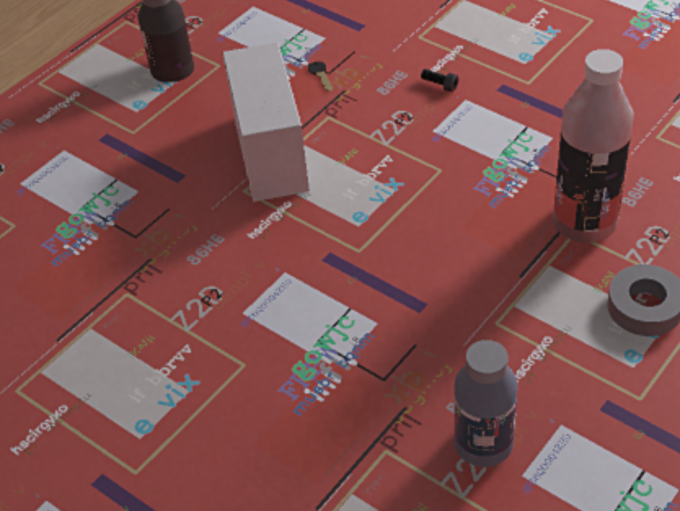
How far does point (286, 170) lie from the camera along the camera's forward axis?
1.12m

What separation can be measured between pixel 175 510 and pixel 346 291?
251mm

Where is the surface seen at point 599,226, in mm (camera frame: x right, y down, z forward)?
(232, -26, 1058)

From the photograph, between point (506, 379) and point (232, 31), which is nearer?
point (506, 379)

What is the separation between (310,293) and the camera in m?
1.05

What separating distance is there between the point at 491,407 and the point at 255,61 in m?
0.45

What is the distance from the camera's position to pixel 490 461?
3.001 ft

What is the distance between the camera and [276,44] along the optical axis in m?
1.16

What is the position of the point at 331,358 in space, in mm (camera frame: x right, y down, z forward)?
(-7, 87, 1004)

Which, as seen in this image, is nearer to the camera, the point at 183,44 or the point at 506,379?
the point at 506,379

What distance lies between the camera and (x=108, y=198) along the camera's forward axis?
1156 mm

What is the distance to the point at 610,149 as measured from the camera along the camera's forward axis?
0.99 m

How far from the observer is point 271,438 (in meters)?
0.95

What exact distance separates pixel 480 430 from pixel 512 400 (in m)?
0.04

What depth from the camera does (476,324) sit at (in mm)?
1018

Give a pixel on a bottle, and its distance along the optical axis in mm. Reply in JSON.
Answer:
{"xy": [485, 405], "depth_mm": 863}

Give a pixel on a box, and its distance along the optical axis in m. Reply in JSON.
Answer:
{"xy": [266, 121], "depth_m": 1.088}

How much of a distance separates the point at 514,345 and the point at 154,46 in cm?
50.3
